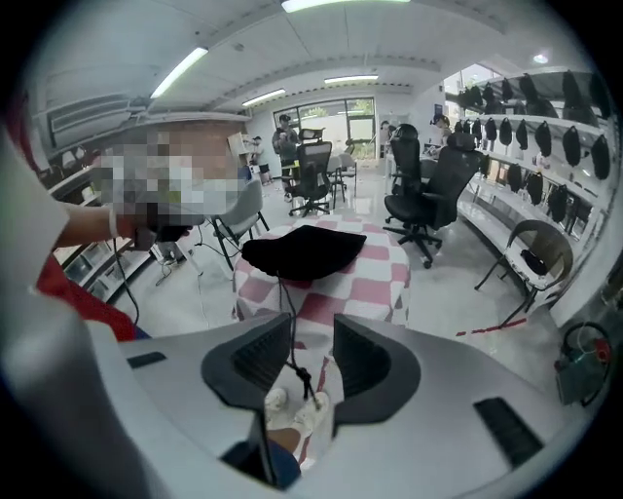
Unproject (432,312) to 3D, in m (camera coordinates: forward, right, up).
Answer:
(0.790, 0.850, -0.481)

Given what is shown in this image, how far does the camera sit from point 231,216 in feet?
3.36

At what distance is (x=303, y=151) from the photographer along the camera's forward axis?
4.813 ft

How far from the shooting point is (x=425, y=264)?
1087 millimetres

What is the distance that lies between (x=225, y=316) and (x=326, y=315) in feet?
3.75

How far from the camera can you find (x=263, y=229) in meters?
2.04

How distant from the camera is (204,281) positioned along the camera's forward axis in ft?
4.47

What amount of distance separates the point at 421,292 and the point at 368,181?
331.2 centimetres

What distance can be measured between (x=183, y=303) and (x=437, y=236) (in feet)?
9.34

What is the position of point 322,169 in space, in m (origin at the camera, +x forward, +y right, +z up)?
(1.756, 0.155, 0.950)

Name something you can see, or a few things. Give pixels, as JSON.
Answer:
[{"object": "drawstring", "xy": [293, 333]}]

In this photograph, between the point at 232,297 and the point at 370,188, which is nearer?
the point at 232,297

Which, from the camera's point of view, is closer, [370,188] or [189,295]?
[189,295]

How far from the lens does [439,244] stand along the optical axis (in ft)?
4.01

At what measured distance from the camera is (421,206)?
105.8 centimetres

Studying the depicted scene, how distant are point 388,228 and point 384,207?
2.822 feet

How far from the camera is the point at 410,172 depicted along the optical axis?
3.980 feet

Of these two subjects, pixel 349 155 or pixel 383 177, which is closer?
pixel 349 155
